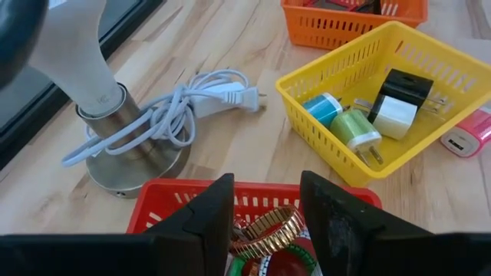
### Is the red basket seen at (166, 201) positioned less than 0.06m from the arm's fingertips? Reply YES or NO.
NO

### Tell me the gap between the fingertips and the white lamp seen at (93, 91). Roughly is fine.
0.14m

